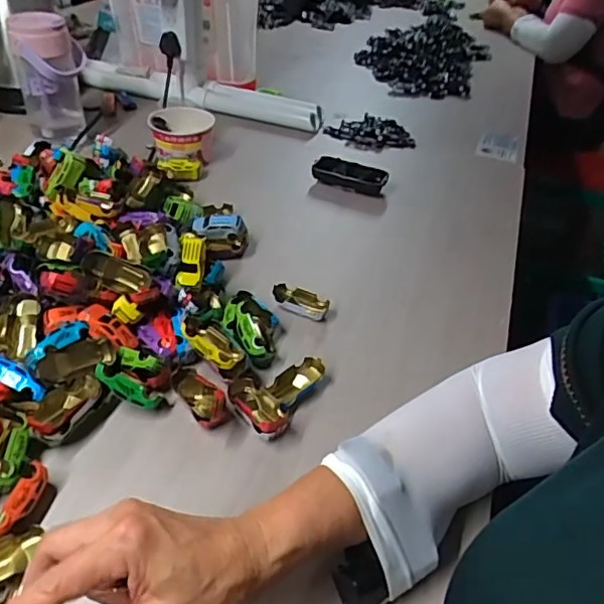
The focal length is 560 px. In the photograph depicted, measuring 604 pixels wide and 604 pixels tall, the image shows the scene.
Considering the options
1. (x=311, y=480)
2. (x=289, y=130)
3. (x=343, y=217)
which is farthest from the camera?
(x=289, y=130)

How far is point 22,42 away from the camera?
0.76 m

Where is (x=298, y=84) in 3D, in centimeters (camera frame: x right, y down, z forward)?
(-0.7, -41.2, 106.1)

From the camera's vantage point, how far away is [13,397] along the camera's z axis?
1.573 ft

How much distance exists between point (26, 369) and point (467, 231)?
0.57 meters

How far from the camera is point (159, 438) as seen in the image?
1.589ft

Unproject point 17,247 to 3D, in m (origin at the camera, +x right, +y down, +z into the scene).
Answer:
(-0.298, -0.058, 0.589)

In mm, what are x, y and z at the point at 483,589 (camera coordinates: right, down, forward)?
(89, 140, 274)

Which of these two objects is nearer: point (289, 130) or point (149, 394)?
point (149, 394)

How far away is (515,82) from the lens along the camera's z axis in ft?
3.69

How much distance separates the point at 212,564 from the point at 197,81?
0.83 m

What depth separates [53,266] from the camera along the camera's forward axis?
571 mm

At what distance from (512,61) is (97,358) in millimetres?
1014

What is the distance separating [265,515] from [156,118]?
650mm

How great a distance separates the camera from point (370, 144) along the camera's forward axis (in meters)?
0.88

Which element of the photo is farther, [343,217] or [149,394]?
[343,217]

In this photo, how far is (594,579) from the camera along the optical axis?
0.739 feet

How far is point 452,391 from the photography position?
17.10 inches

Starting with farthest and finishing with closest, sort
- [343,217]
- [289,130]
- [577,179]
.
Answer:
[577,179]
[289,130]
[343,217]

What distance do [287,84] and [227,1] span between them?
217 millimetres

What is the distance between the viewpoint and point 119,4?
3.182 ft

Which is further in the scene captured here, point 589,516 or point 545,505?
point 545,505

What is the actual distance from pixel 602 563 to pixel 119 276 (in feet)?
1.51
